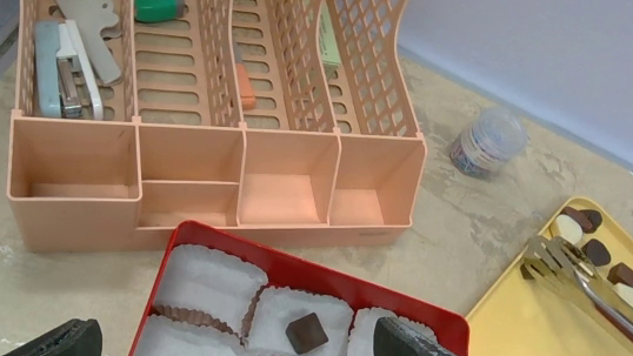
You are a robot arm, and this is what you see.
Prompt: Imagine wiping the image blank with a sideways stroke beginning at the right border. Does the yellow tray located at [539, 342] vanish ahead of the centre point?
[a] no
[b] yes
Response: b

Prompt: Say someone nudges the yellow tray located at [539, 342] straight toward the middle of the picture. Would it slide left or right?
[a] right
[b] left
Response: b

